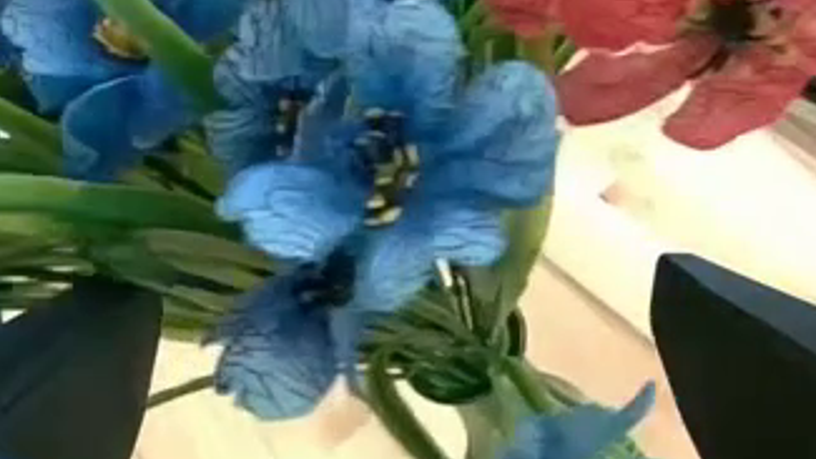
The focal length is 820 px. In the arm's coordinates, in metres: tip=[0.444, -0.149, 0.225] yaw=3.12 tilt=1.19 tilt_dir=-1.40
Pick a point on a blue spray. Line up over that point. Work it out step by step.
Blue spray: at (355, 154)
Going straight down, the gripper lands at: (427, 295)
Offset right in the image: about 0.004 m
Offset up in the image: about -0.004 m
Image right, in the arm's axes = (cos(yaw), sin(yaw)) = (cos(3.12), sin(3.12)) = (-1.000, 0.022)
Image up, in the arm's axes = (-sin(yaw), cos(yaw)) = (-0.022, -1.000)
Move = offset right * image right + offset up * image up = 0.004 * (-1.000, 0.022) + (-0.004) * (-0.022, -1.000) = (-0.004, 0.004) m
Goal = tip + move = (0.444, -0.149) + (-0.004, 0.004) = (0.440, -0.145) m
Length of the move = sqrt((-0.004)^2 + 0.004^2) = 0.006 m
Lined up to begin with (within 0.02 m)? 0.006 < 0.02, so yes
